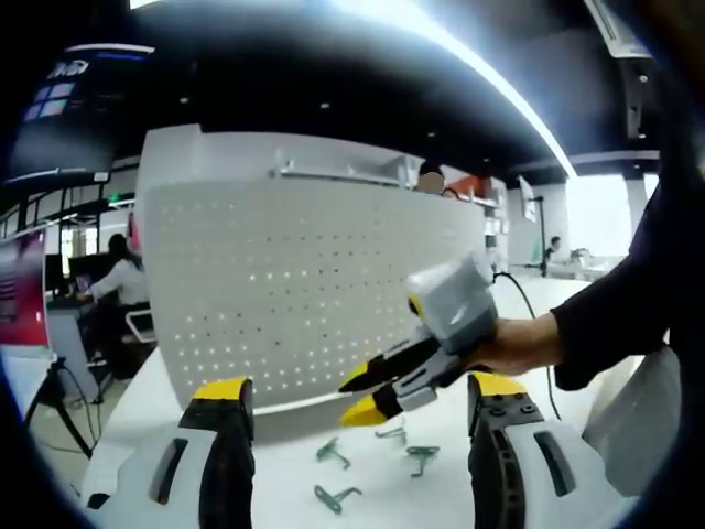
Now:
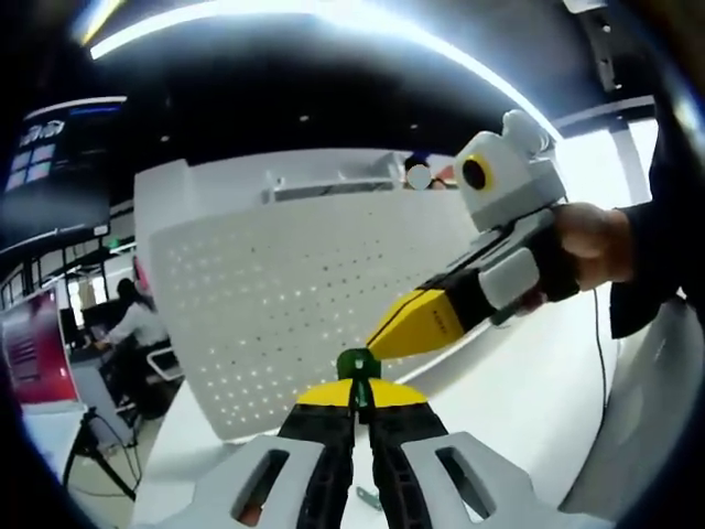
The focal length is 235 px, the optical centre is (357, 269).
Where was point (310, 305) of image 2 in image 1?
[297, 290]
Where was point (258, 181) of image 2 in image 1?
[267, 159]
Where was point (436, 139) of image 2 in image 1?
[452, 152]
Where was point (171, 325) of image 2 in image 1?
[152, 286]
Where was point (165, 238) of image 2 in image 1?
[163, 195]
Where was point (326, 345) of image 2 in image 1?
[307, 333]
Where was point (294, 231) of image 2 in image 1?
[295, 212]
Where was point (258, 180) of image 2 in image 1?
[267, 158]
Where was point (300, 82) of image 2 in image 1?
[328, 69]
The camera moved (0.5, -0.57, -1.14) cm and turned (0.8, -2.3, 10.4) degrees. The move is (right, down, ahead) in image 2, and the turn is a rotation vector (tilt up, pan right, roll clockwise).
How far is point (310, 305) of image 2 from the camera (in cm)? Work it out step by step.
In image 1: (297, 290)
Lens distortion: small
Corrected for the turn = (297, 290) rotated by (-0.8, 2.3, -10.4) degrees = (312, 303)
Parallax in x = 312 - 310 = 2 px, too small to triangulate
Depth: about 35.3 cm
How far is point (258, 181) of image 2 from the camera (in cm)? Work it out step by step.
In image 1: (267, 159)
Lens distortion: too large to triangulate
Depth: about 256.8 cm
